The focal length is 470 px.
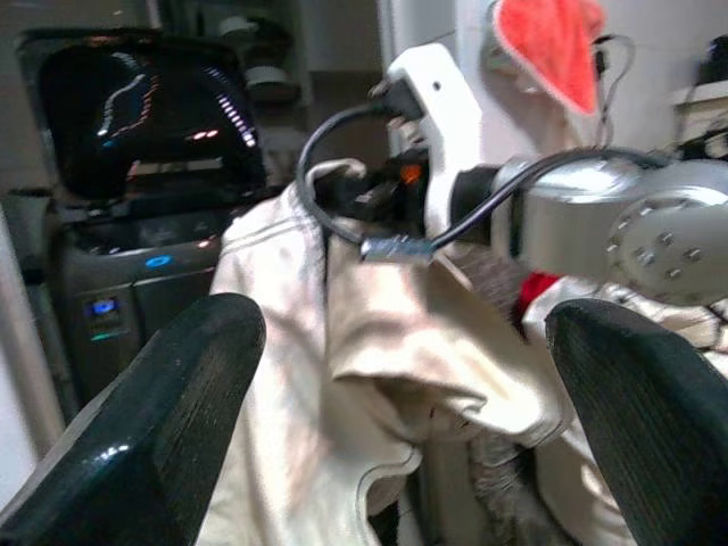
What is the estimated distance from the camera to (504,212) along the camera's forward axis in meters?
0.234

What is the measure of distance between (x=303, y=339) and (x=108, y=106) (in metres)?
0.777

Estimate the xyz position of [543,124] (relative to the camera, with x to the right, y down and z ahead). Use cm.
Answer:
(32.0, -27.2, 84.3)

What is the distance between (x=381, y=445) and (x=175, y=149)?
2.563 ft

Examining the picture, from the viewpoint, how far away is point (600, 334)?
0.081m

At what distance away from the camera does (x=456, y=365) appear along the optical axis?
0.266 m

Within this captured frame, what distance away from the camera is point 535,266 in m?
0.236

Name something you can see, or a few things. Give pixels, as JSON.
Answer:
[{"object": "garment", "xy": [375, 377]}]

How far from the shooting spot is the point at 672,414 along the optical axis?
2.45 inches

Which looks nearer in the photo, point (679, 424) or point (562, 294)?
point (679, 424)

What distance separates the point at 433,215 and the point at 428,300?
0.054 metres

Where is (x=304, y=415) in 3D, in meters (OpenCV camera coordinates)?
(-0.043, 0.096, 0.310)

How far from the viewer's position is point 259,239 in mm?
316

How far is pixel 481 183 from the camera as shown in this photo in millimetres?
236

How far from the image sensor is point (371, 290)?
26.7 centimetres

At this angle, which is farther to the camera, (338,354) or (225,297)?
(338,354)

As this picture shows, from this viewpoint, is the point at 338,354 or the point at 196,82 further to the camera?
the point at 196,82

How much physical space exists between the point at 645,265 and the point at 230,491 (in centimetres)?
27.8
